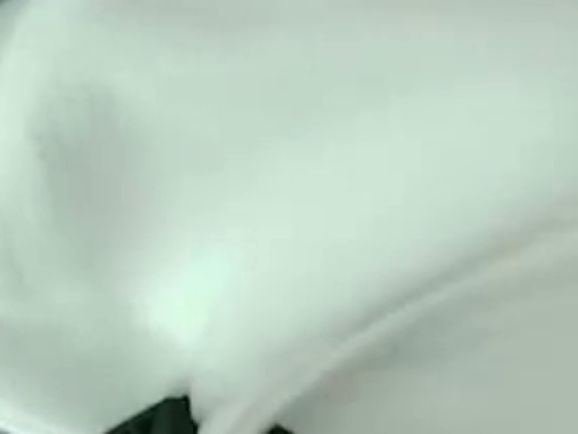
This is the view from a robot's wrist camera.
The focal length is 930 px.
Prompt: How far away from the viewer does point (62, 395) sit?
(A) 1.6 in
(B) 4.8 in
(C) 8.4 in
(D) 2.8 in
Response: B

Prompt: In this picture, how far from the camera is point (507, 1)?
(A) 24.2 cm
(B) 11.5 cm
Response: B

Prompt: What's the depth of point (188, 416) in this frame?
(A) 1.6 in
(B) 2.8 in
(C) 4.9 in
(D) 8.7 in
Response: C

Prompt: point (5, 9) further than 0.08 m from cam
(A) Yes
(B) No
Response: A

